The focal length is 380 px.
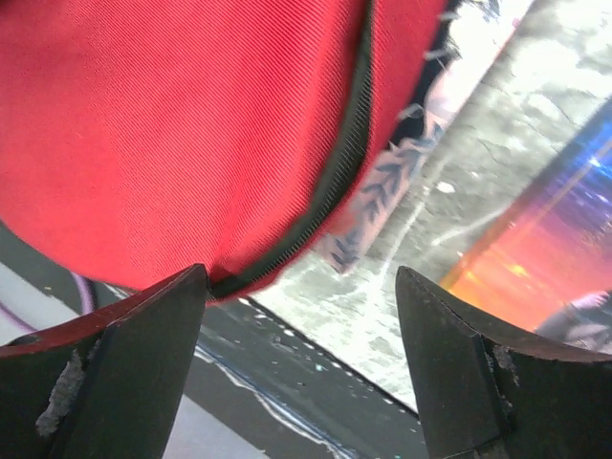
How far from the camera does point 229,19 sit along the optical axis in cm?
15.4

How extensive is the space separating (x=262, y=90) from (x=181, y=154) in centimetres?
5.1

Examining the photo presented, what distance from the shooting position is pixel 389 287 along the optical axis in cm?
22.6

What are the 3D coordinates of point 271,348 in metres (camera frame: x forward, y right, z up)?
(0.269, -0.030, -0.087)

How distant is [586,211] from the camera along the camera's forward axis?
158 millimetres

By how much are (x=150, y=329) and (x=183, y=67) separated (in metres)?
0.12

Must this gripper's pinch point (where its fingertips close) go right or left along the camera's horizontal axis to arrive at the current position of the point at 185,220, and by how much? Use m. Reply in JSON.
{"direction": "left", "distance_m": 0.054}

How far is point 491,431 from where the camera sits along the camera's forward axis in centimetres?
6.9

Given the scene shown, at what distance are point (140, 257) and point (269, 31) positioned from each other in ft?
0.40

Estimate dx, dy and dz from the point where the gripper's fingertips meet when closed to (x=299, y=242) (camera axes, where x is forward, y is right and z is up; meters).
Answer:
(-0.009, 0.000, 0.013)

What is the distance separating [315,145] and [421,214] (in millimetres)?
97

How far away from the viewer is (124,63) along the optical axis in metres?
0.18

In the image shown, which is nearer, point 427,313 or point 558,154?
point 427,313

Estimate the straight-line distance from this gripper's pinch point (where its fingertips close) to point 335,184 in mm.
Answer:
41

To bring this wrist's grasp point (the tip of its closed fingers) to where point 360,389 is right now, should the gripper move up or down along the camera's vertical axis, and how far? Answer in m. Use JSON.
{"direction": "down", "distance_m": 0.092}

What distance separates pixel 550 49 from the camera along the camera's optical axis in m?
0.17

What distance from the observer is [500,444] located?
70 millimetres

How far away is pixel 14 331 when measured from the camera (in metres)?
0.36

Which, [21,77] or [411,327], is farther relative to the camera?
[21,77]

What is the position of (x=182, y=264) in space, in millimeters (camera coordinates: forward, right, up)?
(173, -61, -17)

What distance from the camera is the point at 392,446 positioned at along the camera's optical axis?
25.9 cm

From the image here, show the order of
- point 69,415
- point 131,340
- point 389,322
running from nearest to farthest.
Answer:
point 69,415
point 131,340
point 389,322

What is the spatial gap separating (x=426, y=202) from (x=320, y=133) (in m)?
0.10

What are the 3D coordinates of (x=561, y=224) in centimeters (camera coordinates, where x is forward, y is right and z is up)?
(16.3, 10.9, 0.1)

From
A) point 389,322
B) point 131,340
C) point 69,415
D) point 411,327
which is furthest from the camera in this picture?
point 389,322

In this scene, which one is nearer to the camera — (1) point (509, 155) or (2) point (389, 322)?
(1) point (509, 155)

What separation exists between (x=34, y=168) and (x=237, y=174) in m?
0.13
